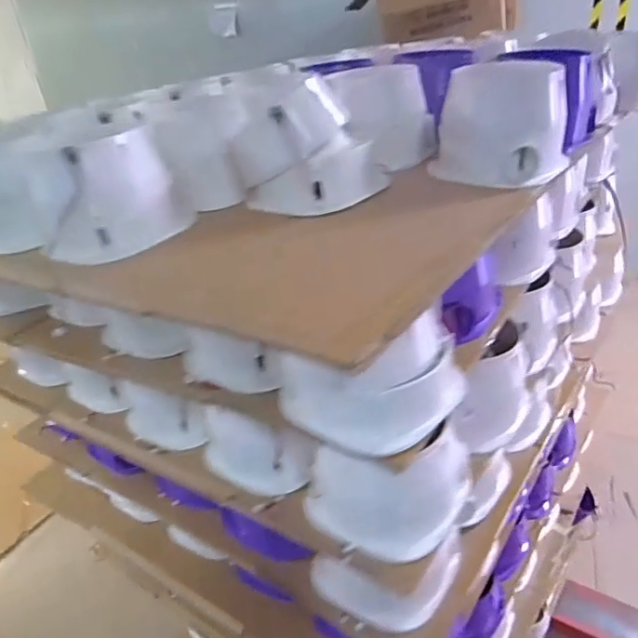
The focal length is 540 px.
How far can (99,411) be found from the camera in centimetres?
69.5

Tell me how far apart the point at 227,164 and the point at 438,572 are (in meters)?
0.476

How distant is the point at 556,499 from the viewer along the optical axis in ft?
3.335

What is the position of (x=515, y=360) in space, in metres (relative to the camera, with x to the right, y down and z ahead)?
(0.197, 0.043, 0.534)

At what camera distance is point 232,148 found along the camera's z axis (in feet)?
1.934

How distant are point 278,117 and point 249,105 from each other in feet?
0.363

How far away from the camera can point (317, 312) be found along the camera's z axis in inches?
16.15

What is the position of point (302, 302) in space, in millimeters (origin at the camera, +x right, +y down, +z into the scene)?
(-12, -11, 428)

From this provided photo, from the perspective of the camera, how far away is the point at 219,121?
1.999ft

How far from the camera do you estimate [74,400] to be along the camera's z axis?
2.344 feet

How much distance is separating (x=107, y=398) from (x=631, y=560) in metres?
1.852

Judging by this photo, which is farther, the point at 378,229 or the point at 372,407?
the point at 378,229

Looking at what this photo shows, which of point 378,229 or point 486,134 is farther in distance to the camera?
point 486,134

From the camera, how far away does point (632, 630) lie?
4.474 ft

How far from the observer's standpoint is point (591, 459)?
195.6 cm

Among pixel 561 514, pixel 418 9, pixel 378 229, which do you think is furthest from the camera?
pixel 418 9

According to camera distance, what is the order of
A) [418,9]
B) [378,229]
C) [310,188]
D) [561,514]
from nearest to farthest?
[378,229]
[310,188]
[561,514]
[418,9]

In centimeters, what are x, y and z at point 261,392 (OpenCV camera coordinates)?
(-5.2, 6.9, 49.4)

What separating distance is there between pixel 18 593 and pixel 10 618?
0.107 m

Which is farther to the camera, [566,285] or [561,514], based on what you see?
[561,514]

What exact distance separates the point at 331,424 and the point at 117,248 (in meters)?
0.277

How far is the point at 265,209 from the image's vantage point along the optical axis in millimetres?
592

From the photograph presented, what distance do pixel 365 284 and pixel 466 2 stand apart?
236.0 centimetres
